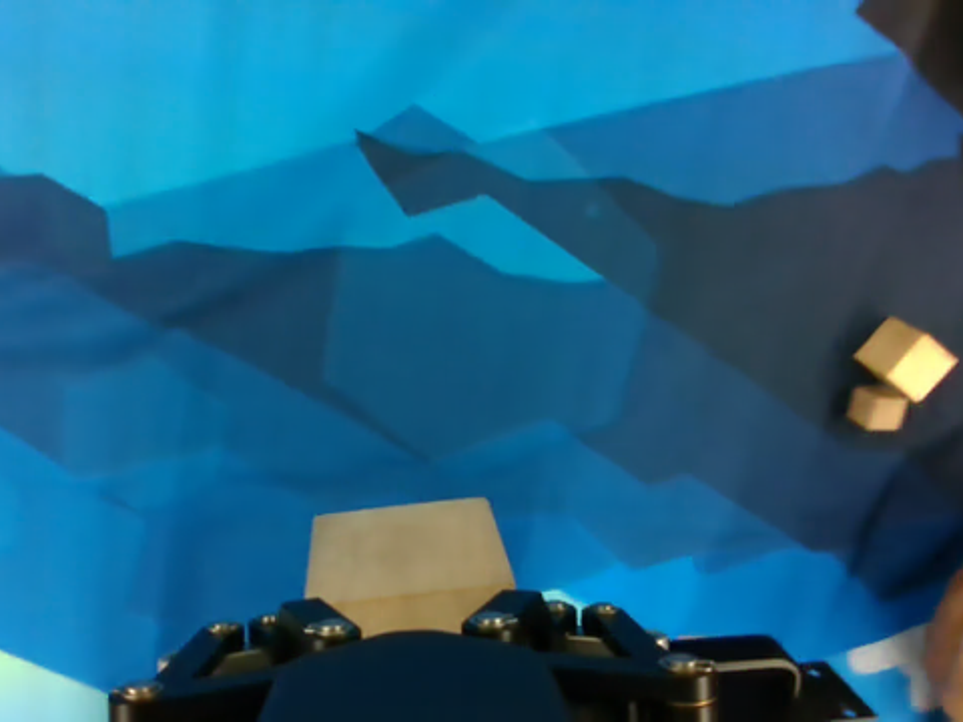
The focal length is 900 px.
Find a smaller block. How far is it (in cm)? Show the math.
Position in the image: (901, 353)
Edge pixels: (885, 382), (927, 333)
Apparent size = √((927 - 885)² + (382 - 333)²) = 65 px
True size ≈ 3.3 cm
Depth = focal length × true size / apparent size = 900 × 3.3 / 65 = 45.7 cm
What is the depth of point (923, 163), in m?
0.487
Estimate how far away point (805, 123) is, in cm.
46.8
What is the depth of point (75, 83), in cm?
40.5
